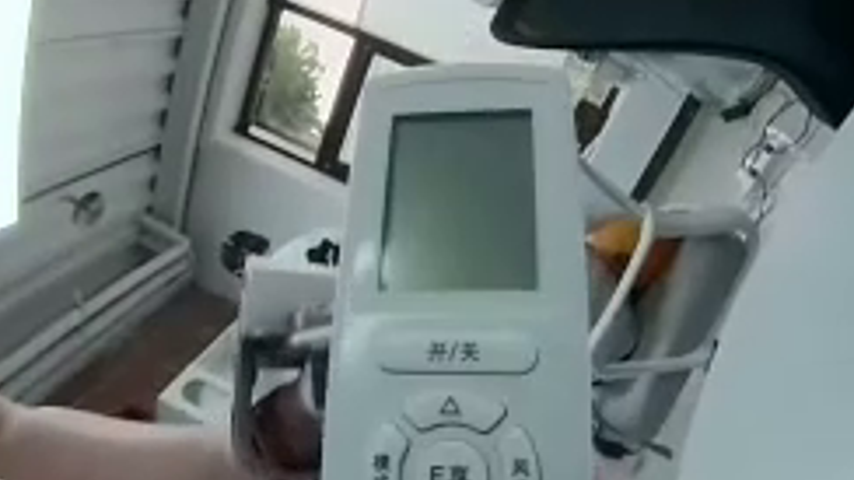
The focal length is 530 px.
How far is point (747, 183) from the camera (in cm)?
170.4
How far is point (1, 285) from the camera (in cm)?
219.8
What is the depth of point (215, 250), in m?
3.643
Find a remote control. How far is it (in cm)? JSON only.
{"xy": [460, 390], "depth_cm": 9.2}
